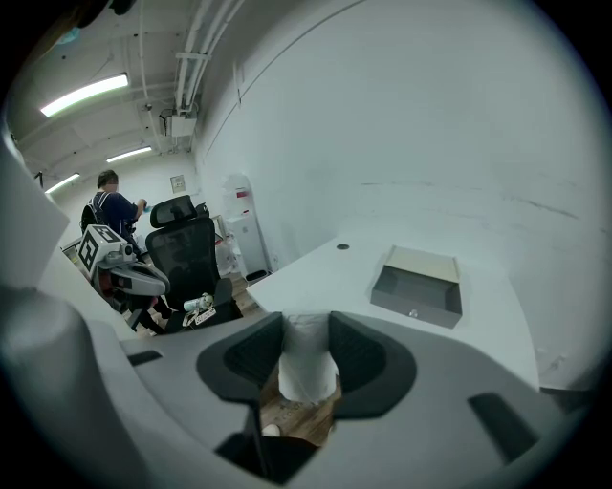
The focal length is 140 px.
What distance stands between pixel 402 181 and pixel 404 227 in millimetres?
193

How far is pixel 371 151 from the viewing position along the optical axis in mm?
533

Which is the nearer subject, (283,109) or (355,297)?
(355,297)

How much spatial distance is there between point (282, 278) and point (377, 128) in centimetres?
72.1

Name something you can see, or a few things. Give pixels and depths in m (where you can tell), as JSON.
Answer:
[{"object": "box", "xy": [418, 287], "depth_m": 0.362}, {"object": "person", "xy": [107, 206]}]

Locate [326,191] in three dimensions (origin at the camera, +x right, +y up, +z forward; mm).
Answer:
(109, 283, 770)

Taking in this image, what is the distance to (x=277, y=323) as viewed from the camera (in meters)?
0.090

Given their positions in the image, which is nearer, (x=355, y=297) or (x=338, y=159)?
(x=355, y=297)

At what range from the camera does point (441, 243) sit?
1.489ft

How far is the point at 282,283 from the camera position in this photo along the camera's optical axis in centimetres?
49.8

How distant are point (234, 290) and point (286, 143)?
159.3 cm

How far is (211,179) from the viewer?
2.264 m

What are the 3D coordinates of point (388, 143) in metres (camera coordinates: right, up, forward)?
(0.330, 0.400, 0.471)

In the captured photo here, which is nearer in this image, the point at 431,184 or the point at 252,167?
the point at 431,184

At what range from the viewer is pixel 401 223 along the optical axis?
55.7 cm

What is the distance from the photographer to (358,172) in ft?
2.006

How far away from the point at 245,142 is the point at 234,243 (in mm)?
1019

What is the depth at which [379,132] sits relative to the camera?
1.559 feet
